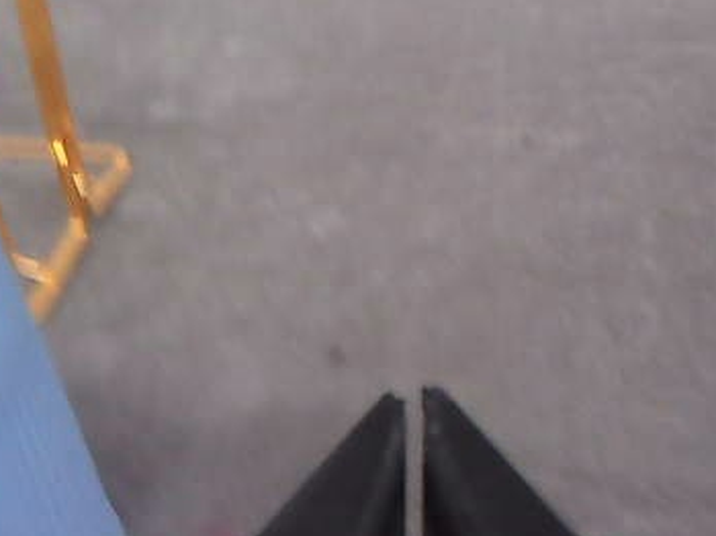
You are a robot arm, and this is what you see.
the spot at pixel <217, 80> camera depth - 0.502 m.
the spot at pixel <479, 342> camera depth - 0.325 m.
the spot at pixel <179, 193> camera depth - 0.407 m.
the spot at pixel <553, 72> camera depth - 0.513 m.
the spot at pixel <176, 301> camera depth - 0.346 m.
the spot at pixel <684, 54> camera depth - 0.533 m.
